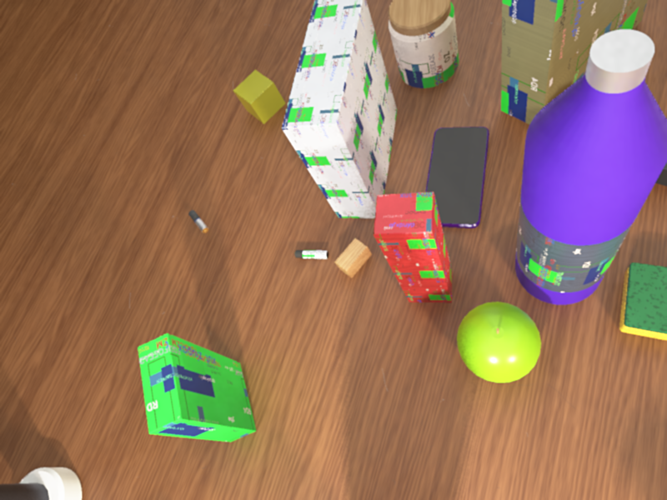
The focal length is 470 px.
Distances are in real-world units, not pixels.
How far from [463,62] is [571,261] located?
39.0cm

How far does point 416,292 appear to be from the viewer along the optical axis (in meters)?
0.521

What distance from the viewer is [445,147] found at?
61.7 centimetres

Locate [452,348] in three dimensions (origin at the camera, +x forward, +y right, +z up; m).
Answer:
(0.520, 0.131, -0.109)

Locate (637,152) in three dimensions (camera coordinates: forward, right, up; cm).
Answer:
(28.5, 18.3, 5.9)

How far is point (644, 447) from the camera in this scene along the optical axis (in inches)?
17.05

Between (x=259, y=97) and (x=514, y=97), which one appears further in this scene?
(x=259, y=97)

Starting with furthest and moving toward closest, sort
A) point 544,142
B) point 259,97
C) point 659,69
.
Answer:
point 259,97 → point 659,69 → point 544,142

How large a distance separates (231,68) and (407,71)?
334 mm

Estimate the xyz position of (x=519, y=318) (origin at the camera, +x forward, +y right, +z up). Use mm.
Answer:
(448, 177, -65)

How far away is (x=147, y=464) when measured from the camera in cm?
57.4

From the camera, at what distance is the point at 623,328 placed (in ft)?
1.533

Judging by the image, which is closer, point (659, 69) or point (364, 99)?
point (364, 99)

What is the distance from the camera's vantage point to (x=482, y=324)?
0.452m

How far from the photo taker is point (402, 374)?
52.5cm

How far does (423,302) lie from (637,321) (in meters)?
0.209

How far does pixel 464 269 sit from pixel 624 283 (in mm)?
161

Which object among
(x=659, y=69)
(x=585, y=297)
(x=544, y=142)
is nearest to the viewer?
(x=544, y=142)

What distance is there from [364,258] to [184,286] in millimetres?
263

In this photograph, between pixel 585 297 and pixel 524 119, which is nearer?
pixel 585 297

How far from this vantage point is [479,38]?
683mm

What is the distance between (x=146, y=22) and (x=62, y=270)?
54.0 centimetres

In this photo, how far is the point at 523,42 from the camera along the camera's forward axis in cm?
49.9
